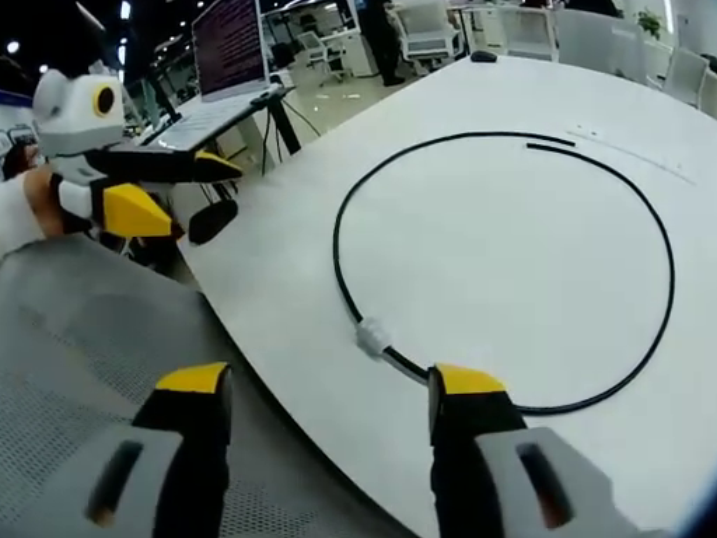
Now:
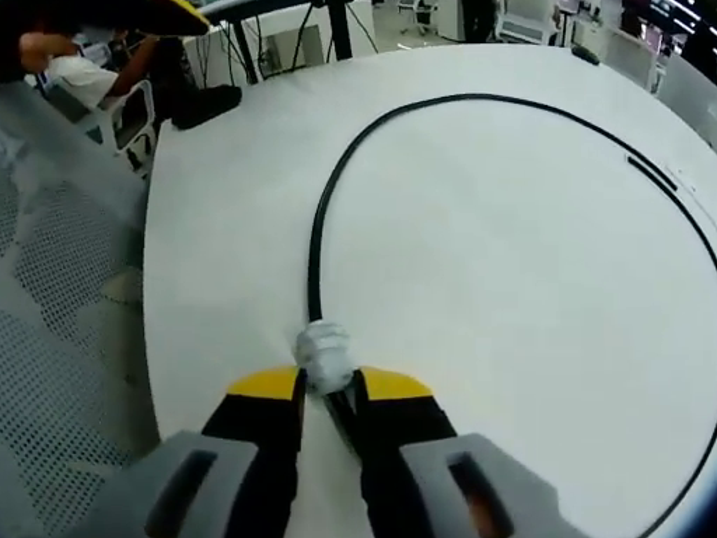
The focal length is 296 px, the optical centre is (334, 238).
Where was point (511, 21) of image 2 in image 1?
[414, 40]
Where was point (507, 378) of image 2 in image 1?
[468, 312]
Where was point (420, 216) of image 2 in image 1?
[392, 251]
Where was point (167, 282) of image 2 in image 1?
[257, 342]
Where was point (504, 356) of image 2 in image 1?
[462, 303]
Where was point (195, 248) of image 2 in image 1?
[266, 317]
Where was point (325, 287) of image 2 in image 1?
[356, 307]
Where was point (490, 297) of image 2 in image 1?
[444, 278]
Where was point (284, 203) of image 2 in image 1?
[310, 272]
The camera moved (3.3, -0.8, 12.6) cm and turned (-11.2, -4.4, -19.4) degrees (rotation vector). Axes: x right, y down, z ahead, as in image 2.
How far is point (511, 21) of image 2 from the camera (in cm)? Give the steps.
Same point in image 1: (414, 40)
Lens distortion: too large to triangulate
Depth ~ 162.1 cm
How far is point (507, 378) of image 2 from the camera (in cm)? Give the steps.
Same point in image 1: (468, 312)
Lens distortion: too large to triangulate
Depth ~ 10.9 cm
